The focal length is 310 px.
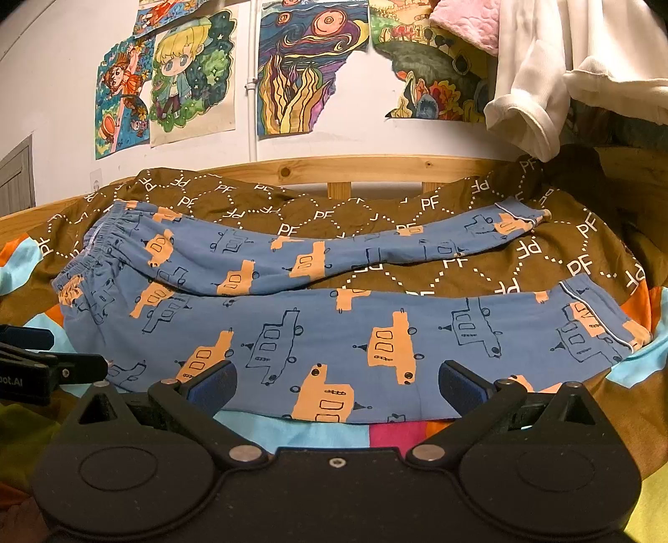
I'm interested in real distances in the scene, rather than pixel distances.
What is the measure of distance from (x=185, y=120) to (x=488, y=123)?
68.1cm

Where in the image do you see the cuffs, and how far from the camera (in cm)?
(593, 313), 21.8 cm

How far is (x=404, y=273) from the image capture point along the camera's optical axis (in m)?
0.351

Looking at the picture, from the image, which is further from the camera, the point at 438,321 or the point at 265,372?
the point at 438,321

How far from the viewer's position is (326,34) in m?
0.535

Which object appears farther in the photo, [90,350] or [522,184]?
[522,184]

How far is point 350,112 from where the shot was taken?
604mm

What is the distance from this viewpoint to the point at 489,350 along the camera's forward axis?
24.6cm

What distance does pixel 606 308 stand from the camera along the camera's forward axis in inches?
8.43

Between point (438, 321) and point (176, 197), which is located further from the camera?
point (176, 197)

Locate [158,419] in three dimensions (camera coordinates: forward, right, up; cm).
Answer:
(7.2, -5.1, -3.7)

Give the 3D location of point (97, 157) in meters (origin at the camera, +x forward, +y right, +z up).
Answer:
(0.685, -0.740, 0.402)

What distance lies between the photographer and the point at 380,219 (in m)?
0.531

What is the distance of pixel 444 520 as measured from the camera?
0.121 ft

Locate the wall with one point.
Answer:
(49, 83)

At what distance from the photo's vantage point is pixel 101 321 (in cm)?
28.5

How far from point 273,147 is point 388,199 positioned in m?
0.293

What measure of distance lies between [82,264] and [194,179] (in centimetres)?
29.4

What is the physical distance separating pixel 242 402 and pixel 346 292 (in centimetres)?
16.6
